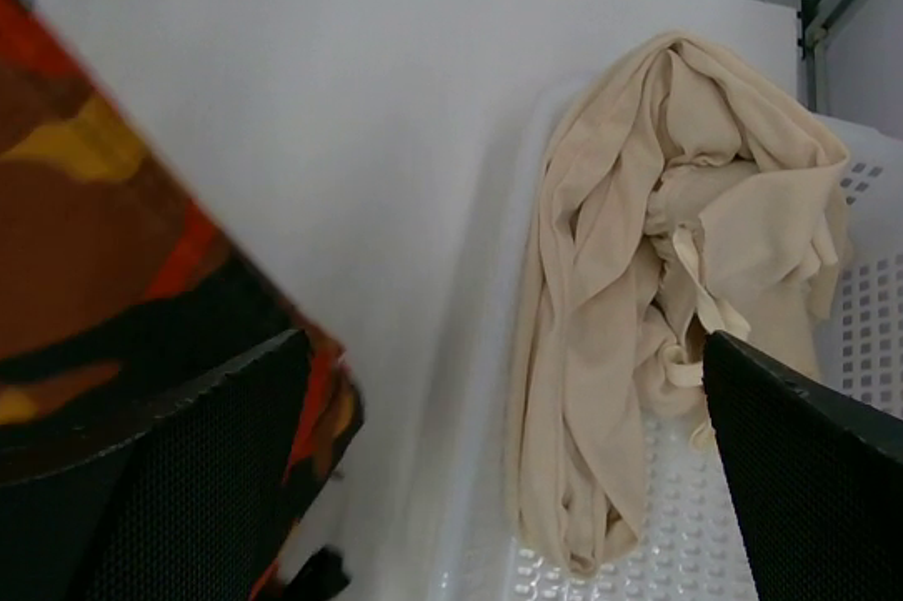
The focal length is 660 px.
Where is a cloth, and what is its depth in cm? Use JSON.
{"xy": [690, 218], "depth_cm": 32.6}
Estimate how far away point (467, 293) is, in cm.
42.4
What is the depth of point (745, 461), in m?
0.122
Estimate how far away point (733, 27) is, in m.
0.523
